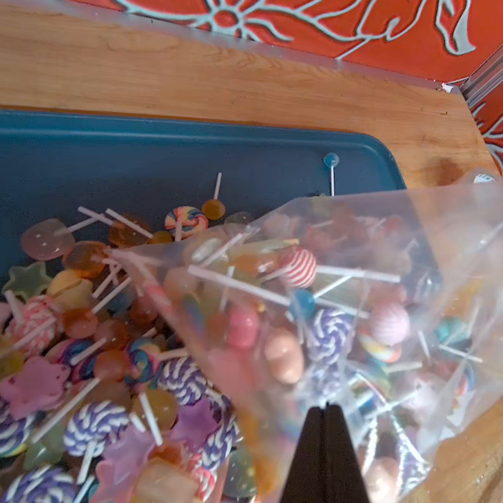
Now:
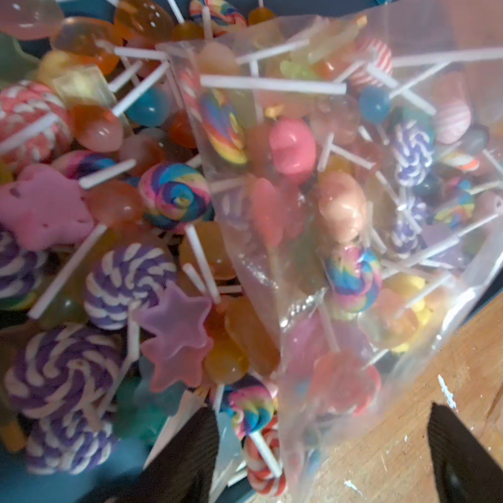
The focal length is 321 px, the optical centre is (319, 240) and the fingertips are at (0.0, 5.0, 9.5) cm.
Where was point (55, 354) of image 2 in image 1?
[28, 491]
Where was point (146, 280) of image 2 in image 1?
[105, 428]
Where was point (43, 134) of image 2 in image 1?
[45, 331]
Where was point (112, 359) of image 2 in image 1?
[69, 493]
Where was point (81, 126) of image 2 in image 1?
[68, 324]
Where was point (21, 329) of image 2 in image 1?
[9, 470]
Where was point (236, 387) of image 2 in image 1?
out of view
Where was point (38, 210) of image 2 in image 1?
[23, 392]
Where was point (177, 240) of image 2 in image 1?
[133, 397]
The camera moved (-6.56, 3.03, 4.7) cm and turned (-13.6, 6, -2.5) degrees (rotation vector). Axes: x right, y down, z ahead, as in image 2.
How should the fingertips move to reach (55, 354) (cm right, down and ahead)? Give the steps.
In image 1: (28, 491)
Lens distortion: small, but non-square pixels can throw off triangulation
Estimated depth ≈ 9.9 cm
Right of the camera ≈ -8.2 cm
Down from the camera ≈ 3.3 cm
From the fingertips = (right, down, depth) - fingertips = (-8.2, 3.3, 9.9) - (0.0, 5.0, 9.5) = (-8.2, -1.7, 0.4) cm
Between the fingers? no
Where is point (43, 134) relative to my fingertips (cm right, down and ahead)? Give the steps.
In image 1: (45, 331)
Lens distortion: small, but non-square pixels can throw off triangulation
Estimated depth ≈ 9.8 cm
Right of the camera ≈ -8.5 cm
Down from the camera ≈ -3.0 cm
From the fingertips = (right, down, depth) - fingertips = (-8.5, -3.0, 9.8) - (0.0, 5.0, 9.5) = (-8.5, -8.0, 0.3) cm
Between the fingers? no
